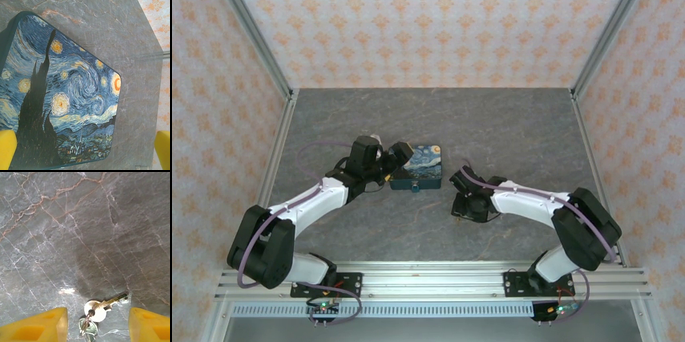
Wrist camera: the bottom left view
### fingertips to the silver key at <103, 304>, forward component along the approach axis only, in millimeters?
Along where the gripper points, the separation between its tips and the silver key at <103, 304> is 10 millimeters.

